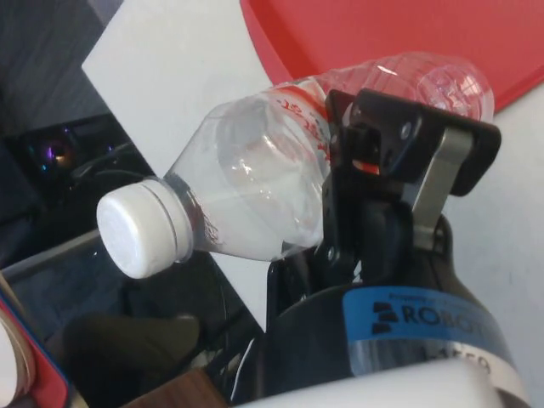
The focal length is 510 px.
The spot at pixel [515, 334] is 0.0 centimeters above the table.
